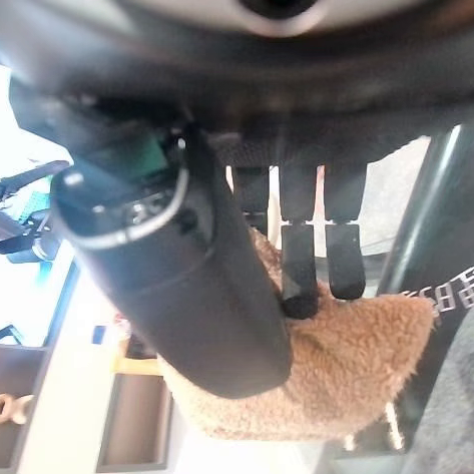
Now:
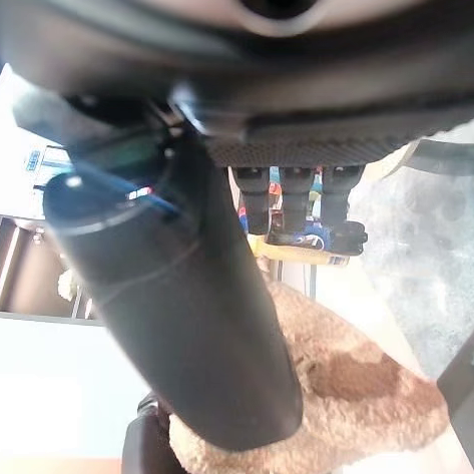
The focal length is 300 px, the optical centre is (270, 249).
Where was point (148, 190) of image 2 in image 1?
moved
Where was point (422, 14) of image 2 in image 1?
on the gripper
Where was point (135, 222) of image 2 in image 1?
moved
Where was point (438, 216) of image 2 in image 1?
hidden
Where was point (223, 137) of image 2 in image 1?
on the gripper
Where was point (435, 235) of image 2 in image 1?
hidden
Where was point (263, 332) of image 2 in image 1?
moved
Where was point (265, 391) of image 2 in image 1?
moved
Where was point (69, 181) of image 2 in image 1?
on the gripper
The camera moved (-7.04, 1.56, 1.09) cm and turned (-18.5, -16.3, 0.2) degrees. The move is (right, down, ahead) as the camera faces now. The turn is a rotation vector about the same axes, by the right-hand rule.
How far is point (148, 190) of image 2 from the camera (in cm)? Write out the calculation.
In image 1: it moved, so can't triangulate
Depth ≈ 5.2 cm
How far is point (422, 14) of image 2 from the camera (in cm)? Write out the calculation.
In image 1: it moves with the camera, so can't triangulate
Depth ≈ 4.3 cm
